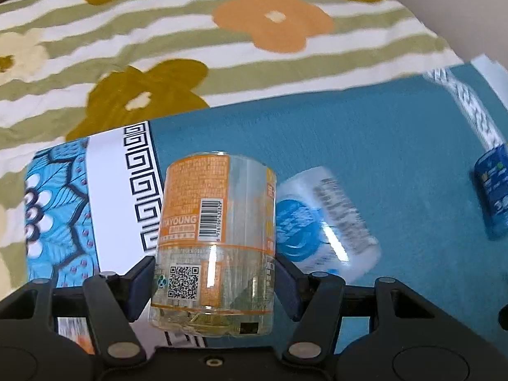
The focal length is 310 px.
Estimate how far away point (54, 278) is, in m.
0.215
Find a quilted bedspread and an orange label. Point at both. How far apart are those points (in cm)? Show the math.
Quilted bedspread: pixel (199, 26), depth ≈ 62.1 cm
Orange label: pixel (196, 182), depth ≈ 13.2 cm
Gap across the image ≈ 36.9 cm
Depth gap = 62.1 - 13.2 = 48.9 cm
Total distance = √(gap across the image² + depth gap²) = √(36.9² + 48.9²) = 61.3 cm
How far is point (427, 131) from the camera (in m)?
0.284
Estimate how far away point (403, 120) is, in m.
0.289
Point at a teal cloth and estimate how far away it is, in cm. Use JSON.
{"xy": [397, 143], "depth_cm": 27.5}
